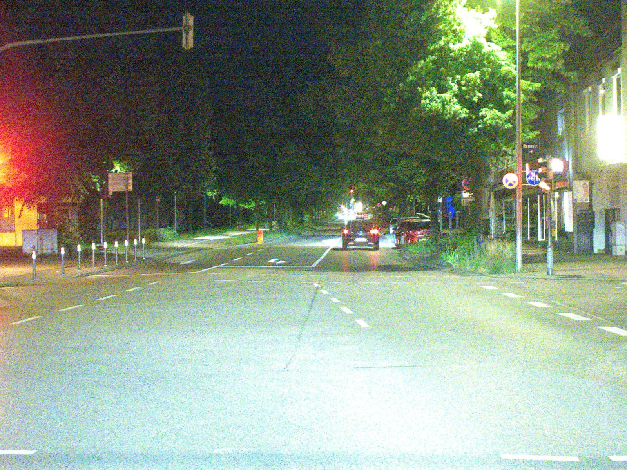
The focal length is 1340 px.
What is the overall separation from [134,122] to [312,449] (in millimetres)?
54025

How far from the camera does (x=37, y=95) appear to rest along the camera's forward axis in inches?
2295

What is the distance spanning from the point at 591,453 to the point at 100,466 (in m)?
3.19

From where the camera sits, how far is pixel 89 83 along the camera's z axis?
5762 cm

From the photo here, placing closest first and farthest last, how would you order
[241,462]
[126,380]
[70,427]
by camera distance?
[241,462] → [70,427] → [126,380]

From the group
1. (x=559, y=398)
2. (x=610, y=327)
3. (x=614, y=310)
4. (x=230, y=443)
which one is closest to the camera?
(x=230, y=443)

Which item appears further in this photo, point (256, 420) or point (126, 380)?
point (126, 380)

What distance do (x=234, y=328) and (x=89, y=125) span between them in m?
42.3

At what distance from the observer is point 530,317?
21.3 m

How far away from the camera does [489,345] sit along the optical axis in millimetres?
16194

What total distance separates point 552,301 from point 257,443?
679 inches

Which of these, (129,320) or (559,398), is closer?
(559,398)

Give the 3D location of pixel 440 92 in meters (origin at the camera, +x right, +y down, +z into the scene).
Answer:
(3.63, -4.05, 38.38)

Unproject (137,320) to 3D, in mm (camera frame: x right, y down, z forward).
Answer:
(-2543, 1237, 19457)

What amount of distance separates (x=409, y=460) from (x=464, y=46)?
30.8m

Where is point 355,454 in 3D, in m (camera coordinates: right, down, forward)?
(0.27, 1.40, 8.63)

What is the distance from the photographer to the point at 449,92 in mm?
38583

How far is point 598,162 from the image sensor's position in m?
49.6

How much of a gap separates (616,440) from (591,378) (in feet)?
12.2

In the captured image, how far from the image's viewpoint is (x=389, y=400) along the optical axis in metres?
11.1

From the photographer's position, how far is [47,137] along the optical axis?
57289 millimetres

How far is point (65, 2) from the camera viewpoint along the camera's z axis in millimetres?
58660

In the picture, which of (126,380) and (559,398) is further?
(126,380)
